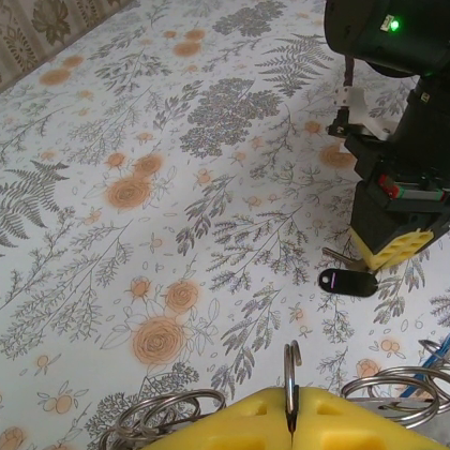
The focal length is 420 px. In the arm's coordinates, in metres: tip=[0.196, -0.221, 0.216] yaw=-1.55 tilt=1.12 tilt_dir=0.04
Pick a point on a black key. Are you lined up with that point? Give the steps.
Black key: pixel (349, 282)
Going straight down, the gripper lands: below the image
Gap right in the image ≈ 0.042 m
Gap up in the image ≈ 0.165 m
Image right, in the arm's axes = (cos(yaw), sin(yaw)) = (cos(-1.55), sin(-1.55)) = (0.021, -1.000)
Image up, in the arm's axes = (-sin(yaw), cos(yaw)) = (1.000, 0.021)
Move = gap right × image right + gap up × image up = 0.042 × (0.021, -1.000) + 0.165 × (1.000, 0.021) = (0.166, -0.039) m
Target = tip + move = (0.196, -0.221) + (0.166, -0.039) = (0.362, -0.260) m
Distance to move = √(0.166² + (-0.039)²) = 0.171 m
Lined up (within 0.02 m)? 0.171 ≥ 0.02, so no
